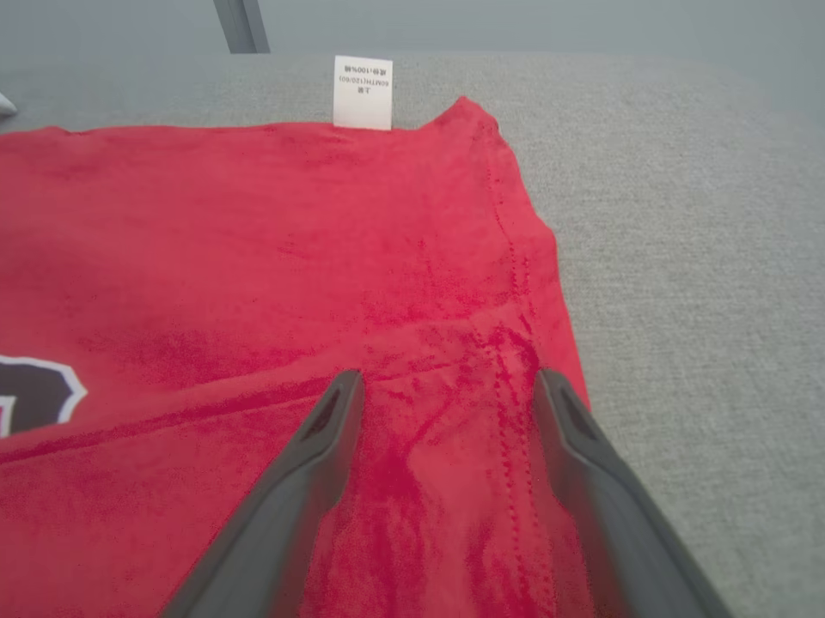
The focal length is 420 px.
**To group a napkin with the garment at (184, 269), which side of the photo, right or left, should it be placed on?**
Left.

**For the longest reach from an image edge to the garment at (184, 269), should the arm enter from the right or left edge?**
Right.

